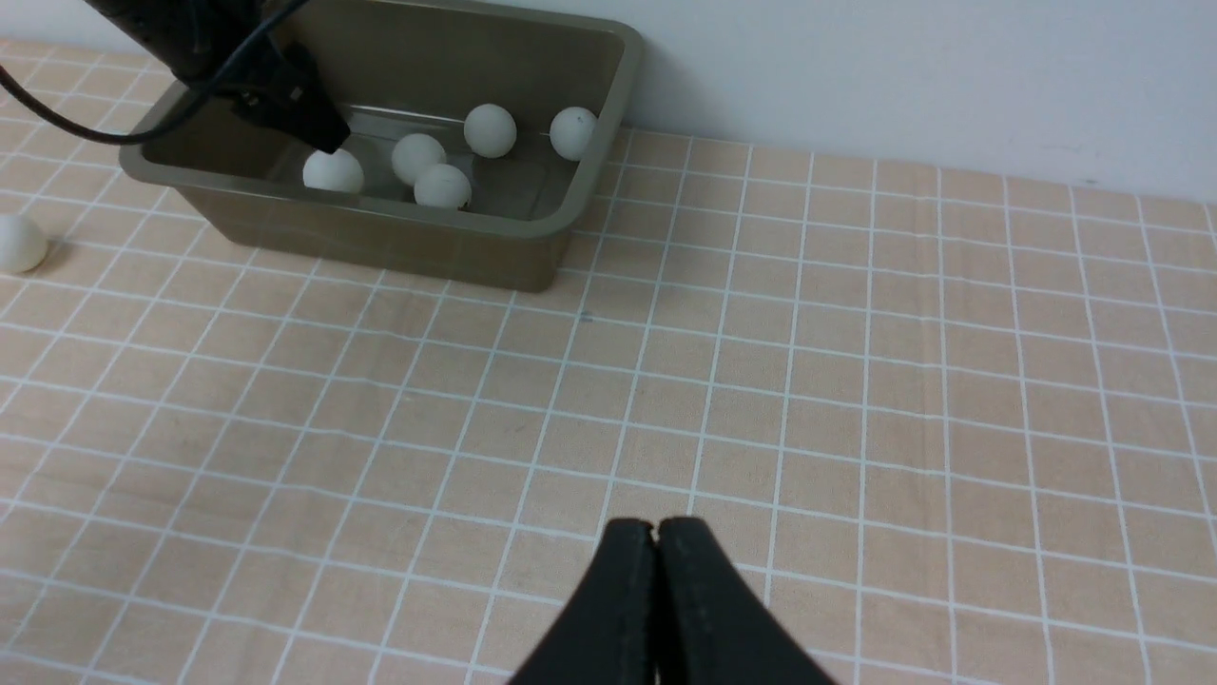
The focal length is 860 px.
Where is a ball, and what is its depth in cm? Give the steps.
Position in the image: (488, 122)
Opposite edges: (490, 104), (490, 157)
Span in the image = 157 - 104 = 53 px
Physical span ≈ 4.0 cm
Depth = focal length · physical span / span in the image = 860 · 4.0 / 53 = 64.9 cm
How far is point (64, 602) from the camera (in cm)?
46.2
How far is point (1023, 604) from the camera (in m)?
0.454
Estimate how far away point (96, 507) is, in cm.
49.7
